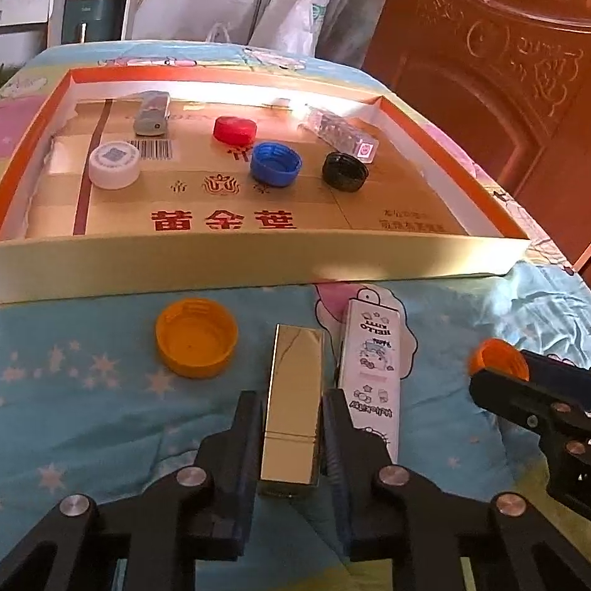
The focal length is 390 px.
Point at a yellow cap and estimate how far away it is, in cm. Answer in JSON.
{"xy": [195, 330], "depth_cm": 14.0}
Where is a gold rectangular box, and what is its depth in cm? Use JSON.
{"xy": [289, 440], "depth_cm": 11.3}
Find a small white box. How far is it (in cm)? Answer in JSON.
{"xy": [368, 363], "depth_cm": 14.8}
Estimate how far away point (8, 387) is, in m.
0.108
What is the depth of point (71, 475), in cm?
9.8
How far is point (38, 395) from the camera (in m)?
0.111
